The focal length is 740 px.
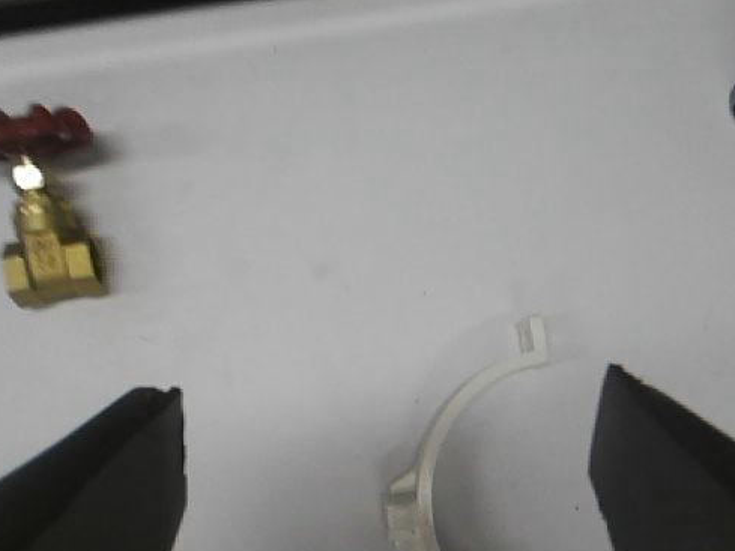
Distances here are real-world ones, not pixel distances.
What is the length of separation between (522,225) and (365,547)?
15.2cm

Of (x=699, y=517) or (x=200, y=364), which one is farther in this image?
(x=200, y=364)

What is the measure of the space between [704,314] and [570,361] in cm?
6.6

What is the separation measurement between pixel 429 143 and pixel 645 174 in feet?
0.336

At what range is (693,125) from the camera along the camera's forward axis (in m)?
0.349

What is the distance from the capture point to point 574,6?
0.361 m

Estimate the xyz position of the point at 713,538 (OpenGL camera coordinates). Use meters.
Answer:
(0.039, -0.029, -0.083)

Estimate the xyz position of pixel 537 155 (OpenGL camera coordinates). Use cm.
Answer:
(7.9, 5.6, -34.0)

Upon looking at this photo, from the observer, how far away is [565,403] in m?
0.312

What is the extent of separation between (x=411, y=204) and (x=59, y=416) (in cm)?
17.0

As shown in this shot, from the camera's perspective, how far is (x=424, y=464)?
0.303 meters

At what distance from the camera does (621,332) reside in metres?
0.321

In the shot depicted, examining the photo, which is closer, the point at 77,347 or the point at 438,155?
the point at 77,347

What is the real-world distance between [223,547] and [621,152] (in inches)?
9.66

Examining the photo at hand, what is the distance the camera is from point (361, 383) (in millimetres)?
310

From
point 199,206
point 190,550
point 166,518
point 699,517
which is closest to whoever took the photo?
point 699,517

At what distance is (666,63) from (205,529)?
298 mm

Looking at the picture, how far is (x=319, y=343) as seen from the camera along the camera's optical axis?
0.314 meters

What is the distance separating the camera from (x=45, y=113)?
0.929 feet

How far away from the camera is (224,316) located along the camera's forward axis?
12.38 inches

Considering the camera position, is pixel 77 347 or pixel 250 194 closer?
pixel 77 347

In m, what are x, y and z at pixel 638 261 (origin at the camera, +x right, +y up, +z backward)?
(0.122, 0.006, -0.330)

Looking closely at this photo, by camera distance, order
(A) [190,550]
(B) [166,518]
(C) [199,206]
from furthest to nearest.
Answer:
(C) [199,206] → (A) [190,550] → (B) [166,518]
